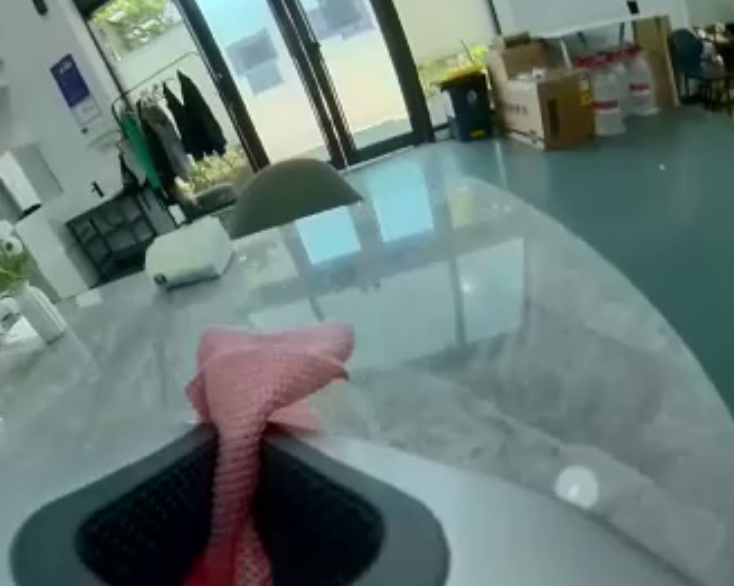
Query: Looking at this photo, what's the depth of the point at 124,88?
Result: 86.4 in
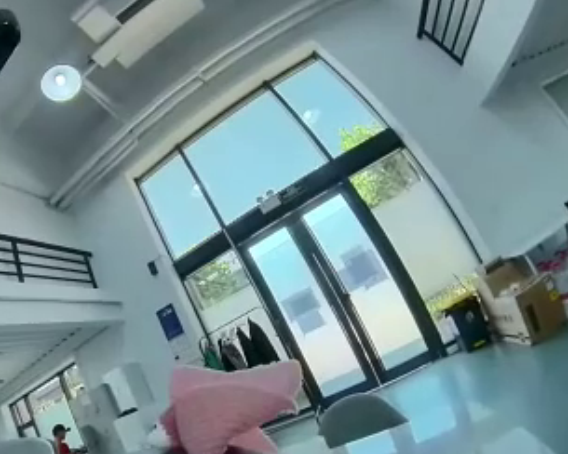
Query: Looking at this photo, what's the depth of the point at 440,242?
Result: 135.4 in
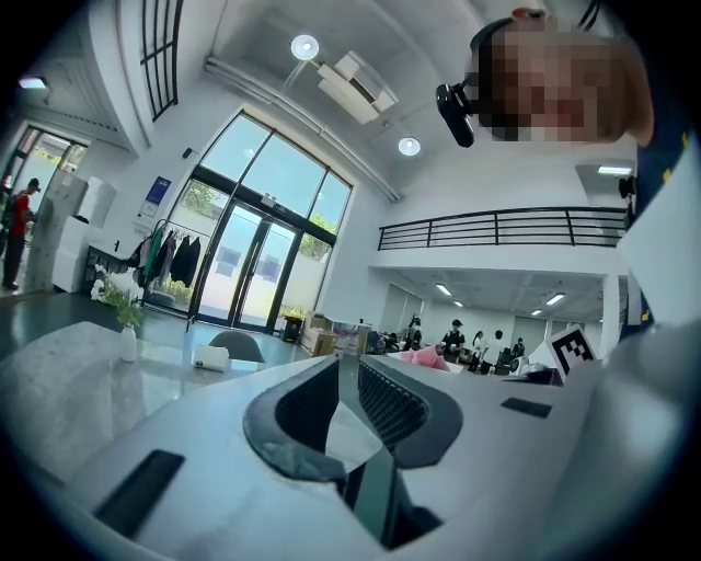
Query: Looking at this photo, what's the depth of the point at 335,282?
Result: 156.3 in
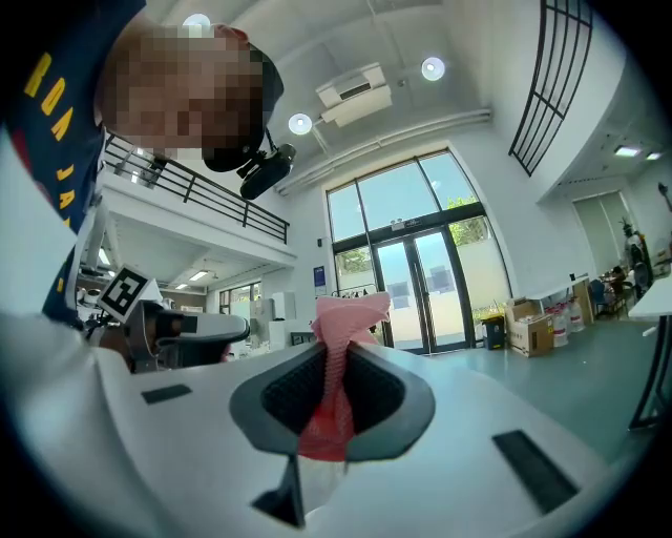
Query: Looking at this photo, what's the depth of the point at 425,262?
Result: 116.2 in
